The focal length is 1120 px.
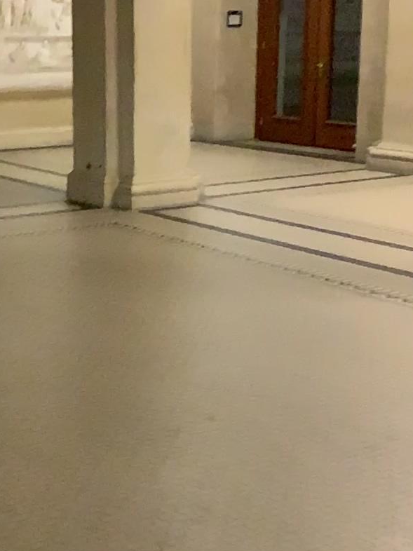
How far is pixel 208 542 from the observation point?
10.9 ft

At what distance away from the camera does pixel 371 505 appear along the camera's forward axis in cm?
360

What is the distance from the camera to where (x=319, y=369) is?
16.2ft

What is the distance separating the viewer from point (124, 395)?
4.55 meters
